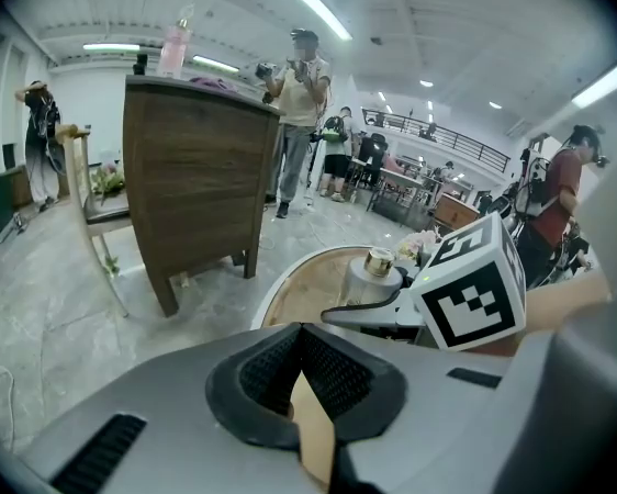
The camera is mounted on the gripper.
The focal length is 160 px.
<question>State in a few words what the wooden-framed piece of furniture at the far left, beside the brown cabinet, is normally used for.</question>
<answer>Sitting on</answer>
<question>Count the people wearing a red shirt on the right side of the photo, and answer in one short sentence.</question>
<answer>There is one person in a red shirt on the right side.</answer>
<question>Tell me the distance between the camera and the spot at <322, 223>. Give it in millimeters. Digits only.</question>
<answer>1712</answer>
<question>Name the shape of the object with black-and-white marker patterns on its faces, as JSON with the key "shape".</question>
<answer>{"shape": "cube"}</answer>
